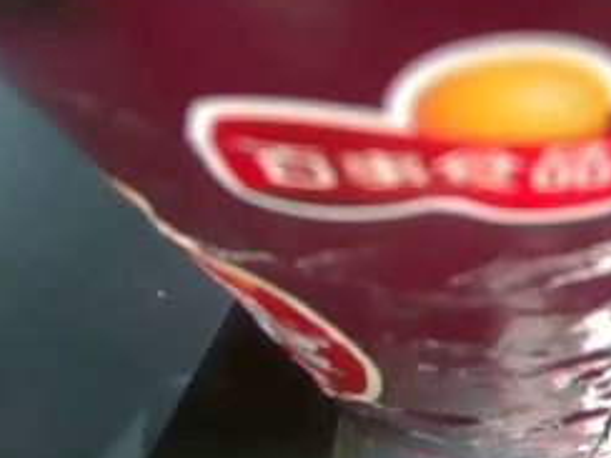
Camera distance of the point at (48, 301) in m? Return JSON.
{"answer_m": 0.255}
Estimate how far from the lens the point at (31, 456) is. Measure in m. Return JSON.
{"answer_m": 0.233}
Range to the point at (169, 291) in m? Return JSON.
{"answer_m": 0.252}
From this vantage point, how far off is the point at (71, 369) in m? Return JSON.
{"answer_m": 0.244}
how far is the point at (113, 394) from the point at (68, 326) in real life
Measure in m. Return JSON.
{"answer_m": 0.026}
